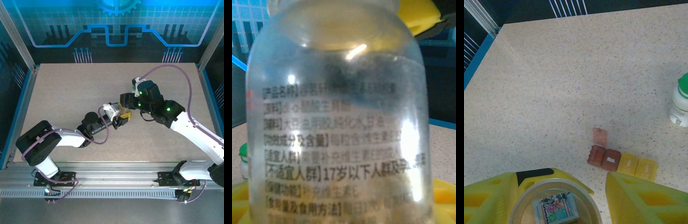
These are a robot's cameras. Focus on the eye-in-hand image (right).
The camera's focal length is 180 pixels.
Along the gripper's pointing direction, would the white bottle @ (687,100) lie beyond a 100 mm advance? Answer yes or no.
yes
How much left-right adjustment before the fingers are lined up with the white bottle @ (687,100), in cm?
right 18
